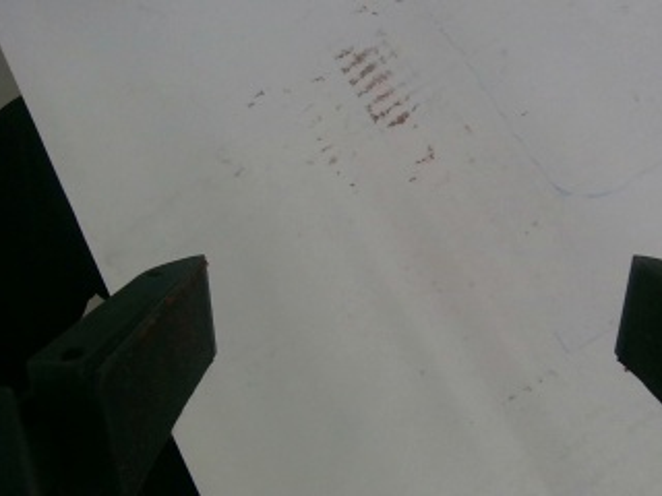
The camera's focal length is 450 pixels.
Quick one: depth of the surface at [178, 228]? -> Close to 33.1 cm.
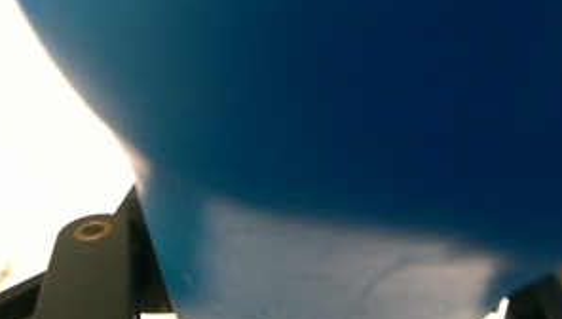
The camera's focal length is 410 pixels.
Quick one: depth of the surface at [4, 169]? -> Close to 22.5 cm.
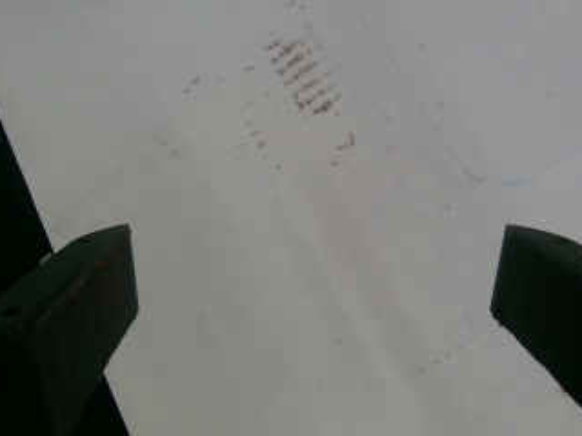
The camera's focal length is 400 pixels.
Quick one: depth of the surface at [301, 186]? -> Close to 29.3 cm.
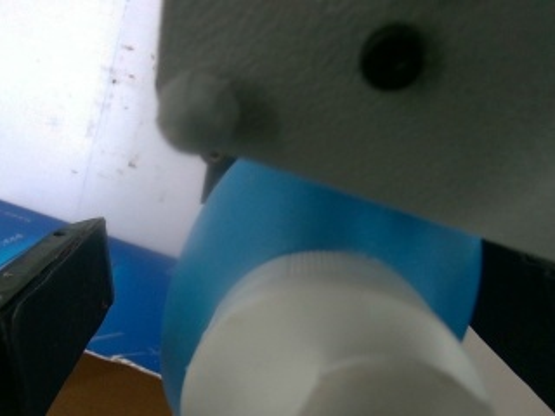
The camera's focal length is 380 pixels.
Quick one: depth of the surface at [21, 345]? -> Close to 7.5 cm.
